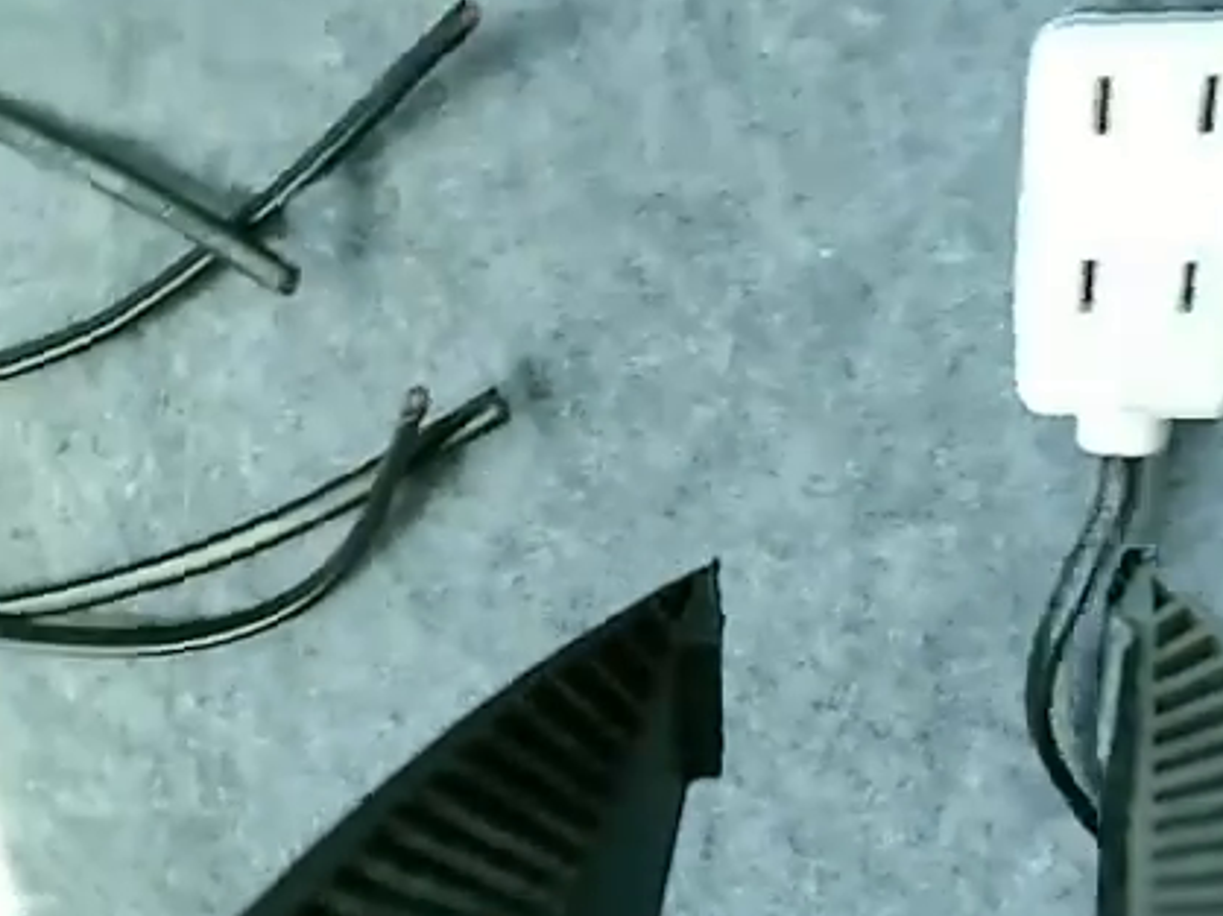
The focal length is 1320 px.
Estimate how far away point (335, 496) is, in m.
0.22
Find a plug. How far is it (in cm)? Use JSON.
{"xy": [1160, 112], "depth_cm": 15.2}
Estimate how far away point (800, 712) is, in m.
0.21
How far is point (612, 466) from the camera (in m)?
0.20
